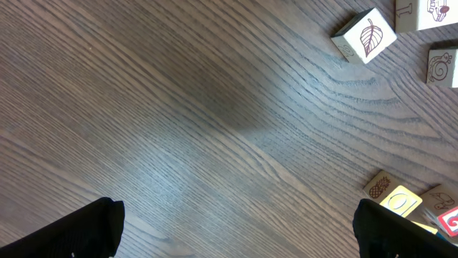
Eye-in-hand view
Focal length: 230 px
- Measure how far the snail cube at column 442, row 56 sits above or below the gripper's centerline in the wrist view. (Unit: cm)
- 4.3 centimeters up
- Measure how far the wooden cube at column 361, row 39 sits above or below the gripper's centerline in the wrist view. (Unit: cm)
- 5.6 centimeters up
- In the direction the gripper is pointing, how far off is the wooden cube at column 361, row 39? (Unit: cm)
- around 12.0 centimeters
- How should I move, left or right, to get my gripper in line with the number block at column 383, row 189?
- right
- Am I to the right of the snail cube at column 442, row 56, meaning I should slide left?
- no
- I need to line up with the wooden cube at column 361, row 39. How far sideways? (Unit: cm)
- 10.2 centimeters right
- the depth at the snail cube at column 442, row 56? (Unit: cm)
- around 18.9 centimeters
